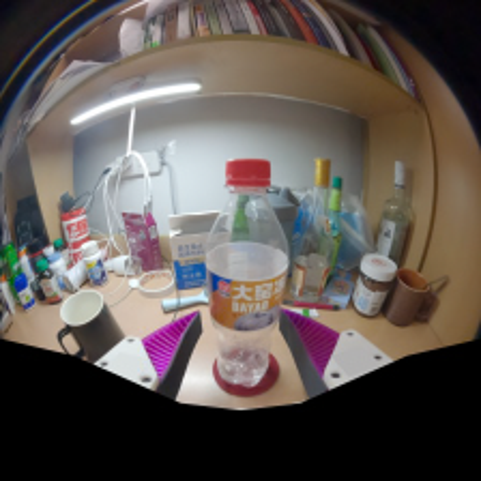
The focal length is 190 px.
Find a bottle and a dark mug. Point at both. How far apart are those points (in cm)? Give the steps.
Bottle: pixel (245, 278), depth ≈ 11.6 cm
Dark mug: pixel (97, 333), depth ≈ 16.8 cm
Difference across the image ≈ 22.3 cm
Depth difference = 16.8 - 11.6 = 5.2 cm
Total distance = √(difference across the image² + depth difference²) = √(22.3² + 5.2²) = 22.9 cm
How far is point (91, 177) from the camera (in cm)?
53.6
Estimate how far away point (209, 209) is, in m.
0.610
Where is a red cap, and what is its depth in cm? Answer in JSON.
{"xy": [243, 172], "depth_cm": 11.0}
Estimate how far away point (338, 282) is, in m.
0.406
